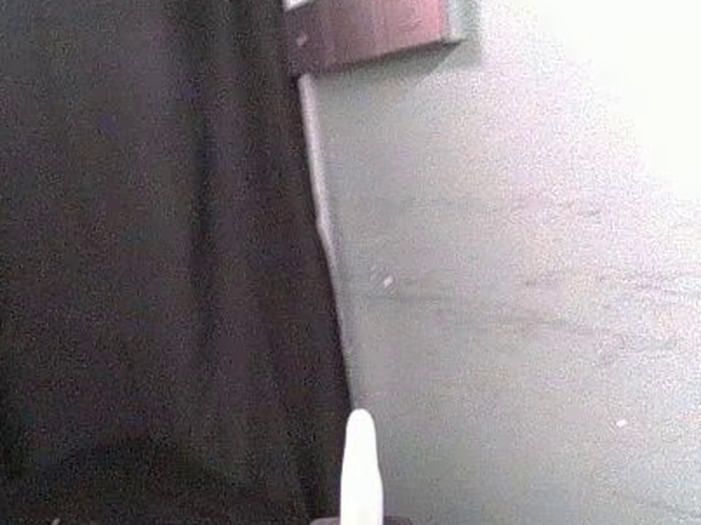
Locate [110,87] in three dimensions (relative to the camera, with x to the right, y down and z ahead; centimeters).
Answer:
(-31.1, -22.7, 87.7)

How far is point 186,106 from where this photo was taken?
0.932 meters

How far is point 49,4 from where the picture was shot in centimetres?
82.6

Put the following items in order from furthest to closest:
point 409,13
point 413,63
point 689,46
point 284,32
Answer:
1. point 284,32
2. point 413,63
3. point 409,13
4. point 689,46

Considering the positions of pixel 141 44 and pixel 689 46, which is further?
pixel 141 44

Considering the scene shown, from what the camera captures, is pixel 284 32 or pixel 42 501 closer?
pixel 42 501

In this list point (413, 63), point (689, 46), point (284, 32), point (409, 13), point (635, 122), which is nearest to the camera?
point (689, 46)

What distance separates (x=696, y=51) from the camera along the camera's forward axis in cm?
64.9

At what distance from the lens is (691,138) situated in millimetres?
668

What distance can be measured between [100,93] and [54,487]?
0.508 meters

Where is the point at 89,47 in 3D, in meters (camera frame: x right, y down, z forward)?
(-0.331, -0.273, 0.858)

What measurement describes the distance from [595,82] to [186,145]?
20.68 inches

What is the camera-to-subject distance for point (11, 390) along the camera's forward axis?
863mm

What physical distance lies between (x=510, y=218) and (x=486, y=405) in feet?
0.829

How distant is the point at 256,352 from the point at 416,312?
25.0cm

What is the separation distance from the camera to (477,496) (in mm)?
939

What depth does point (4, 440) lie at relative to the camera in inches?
34.12

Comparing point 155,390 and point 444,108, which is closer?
point 444,108

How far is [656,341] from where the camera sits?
28.82 inches

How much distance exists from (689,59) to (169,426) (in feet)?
2.614

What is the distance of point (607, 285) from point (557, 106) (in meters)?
0.200

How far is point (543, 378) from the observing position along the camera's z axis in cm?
83.1

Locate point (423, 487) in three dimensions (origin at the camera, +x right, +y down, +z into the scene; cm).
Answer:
(10.7, 33.2, 100.5)
